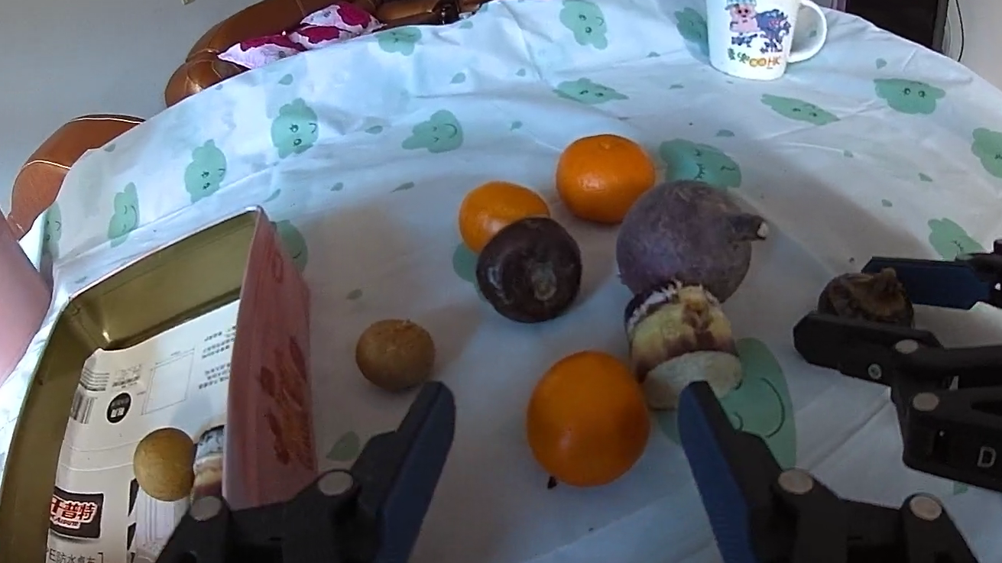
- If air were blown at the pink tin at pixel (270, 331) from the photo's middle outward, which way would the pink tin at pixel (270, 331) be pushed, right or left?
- left
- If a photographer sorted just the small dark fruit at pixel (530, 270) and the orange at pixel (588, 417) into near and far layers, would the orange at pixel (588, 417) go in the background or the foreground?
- the foreground
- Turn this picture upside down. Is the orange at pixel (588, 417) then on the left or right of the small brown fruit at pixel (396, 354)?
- left
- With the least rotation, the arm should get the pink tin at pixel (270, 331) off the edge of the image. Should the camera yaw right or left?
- right
